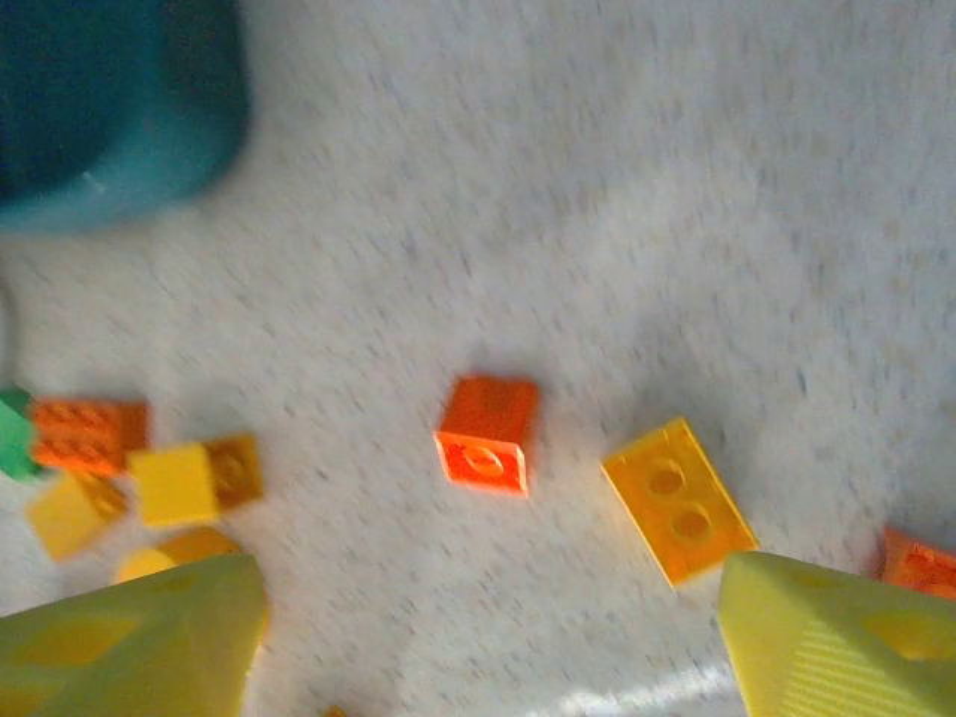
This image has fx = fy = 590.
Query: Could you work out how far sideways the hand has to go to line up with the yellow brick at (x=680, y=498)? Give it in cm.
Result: Looks like 6.4 centimeters to the right.
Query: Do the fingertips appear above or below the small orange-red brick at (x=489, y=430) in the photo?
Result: The fingertips appear below the small orange-red brick at (x=489, y=430) in the photo.
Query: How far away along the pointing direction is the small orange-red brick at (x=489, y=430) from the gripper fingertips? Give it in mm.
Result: It's 103 millimeters.
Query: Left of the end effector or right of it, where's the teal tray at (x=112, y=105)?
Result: I'm going with left.
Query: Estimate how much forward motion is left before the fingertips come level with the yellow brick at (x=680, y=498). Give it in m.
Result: 0.085 meters or so.
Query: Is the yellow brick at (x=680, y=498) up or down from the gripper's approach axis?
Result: To aim directly at the yellow brick at (x=680, y=498), the end effector must shift, in its own frame, down.
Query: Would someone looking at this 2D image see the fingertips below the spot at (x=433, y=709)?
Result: No.
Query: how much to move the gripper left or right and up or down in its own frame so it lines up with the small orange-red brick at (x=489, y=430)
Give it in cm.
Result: Shift 0.1 centimeters to the right and 3.8 centimeters down.
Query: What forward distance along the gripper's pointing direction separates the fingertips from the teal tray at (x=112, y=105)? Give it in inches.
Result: 8.9 inches ahead.
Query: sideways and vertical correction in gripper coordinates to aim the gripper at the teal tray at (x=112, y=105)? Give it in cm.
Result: To line the gripper up with the teal tray at (x=112, y=105) in its own frame, it should move 17.3 centimeters to the left and 6.1 centimeters up.
